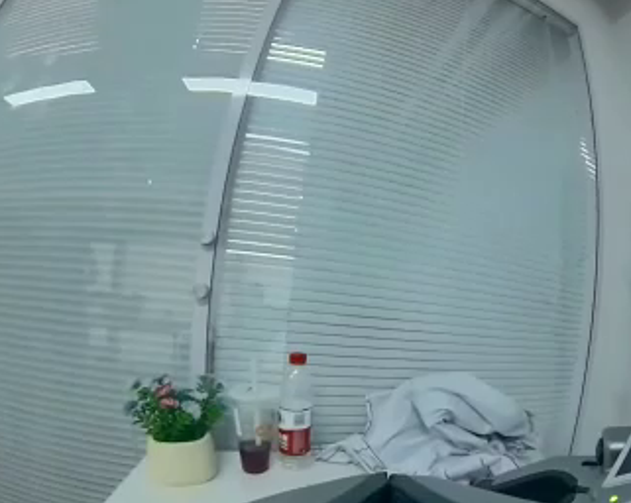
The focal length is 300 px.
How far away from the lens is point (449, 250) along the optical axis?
0.660m

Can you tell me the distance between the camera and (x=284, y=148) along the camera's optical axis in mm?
674

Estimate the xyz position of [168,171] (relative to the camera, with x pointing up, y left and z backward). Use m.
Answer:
(0.173, 0.313, -0.642)

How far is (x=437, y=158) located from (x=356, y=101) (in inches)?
9.36

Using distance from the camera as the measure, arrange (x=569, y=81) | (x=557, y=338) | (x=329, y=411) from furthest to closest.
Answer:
(x=569, y=81)
(x=557, y=338)
(x=329, y=411)

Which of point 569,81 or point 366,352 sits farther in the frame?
point 569,81

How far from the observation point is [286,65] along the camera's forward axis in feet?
2.332

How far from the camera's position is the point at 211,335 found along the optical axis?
0.594 metres

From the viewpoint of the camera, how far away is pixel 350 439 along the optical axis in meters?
0.494

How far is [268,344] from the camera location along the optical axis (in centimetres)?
60.0

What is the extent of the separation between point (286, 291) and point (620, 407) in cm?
116.4

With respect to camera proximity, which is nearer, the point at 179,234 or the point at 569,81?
the point at 179,234

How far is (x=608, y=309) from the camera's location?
0.641m

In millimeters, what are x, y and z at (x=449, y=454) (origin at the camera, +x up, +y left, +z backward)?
(-364, -227, -410)

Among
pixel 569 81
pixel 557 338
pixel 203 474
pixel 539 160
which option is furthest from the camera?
pixel 569 81

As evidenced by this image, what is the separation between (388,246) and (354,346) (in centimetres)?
23.5

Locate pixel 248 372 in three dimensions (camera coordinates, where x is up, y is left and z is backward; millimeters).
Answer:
(-241, 146, -589)

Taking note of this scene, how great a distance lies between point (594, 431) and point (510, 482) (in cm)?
95.6

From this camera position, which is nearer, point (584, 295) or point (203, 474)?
point (203, 474)

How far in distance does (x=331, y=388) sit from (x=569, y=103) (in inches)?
47.81

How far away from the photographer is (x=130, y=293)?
0.599m

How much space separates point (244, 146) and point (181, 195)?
16.5cm

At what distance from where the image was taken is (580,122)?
784 millimetres
